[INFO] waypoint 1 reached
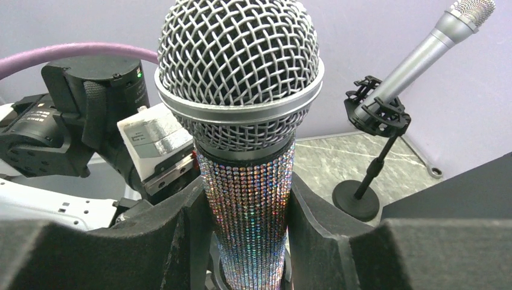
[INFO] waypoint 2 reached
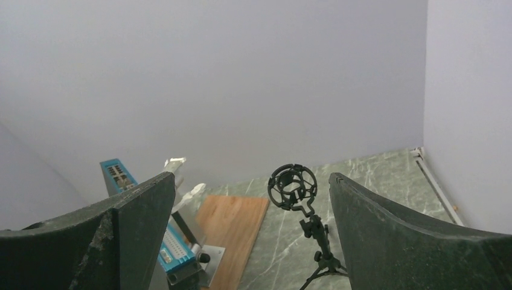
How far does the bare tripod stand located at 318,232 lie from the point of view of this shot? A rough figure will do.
Approximately 46cm.
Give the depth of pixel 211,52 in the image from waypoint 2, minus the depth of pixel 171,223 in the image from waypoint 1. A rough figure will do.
56cm.
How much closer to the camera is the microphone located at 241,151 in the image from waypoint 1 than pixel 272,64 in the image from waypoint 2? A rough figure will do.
56cm.
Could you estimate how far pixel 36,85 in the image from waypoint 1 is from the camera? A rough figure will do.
Approximately 49cm.
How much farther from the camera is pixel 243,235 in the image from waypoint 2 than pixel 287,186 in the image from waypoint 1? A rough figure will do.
59cm.
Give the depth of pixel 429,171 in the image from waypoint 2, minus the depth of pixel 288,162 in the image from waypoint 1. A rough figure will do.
58cm.
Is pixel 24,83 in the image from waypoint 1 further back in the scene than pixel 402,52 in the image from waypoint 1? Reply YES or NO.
NO.
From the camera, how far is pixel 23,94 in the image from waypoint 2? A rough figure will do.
Approximately 75cm.
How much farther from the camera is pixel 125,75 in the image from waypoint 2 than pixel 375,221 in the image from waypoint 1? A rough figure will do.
10cm.
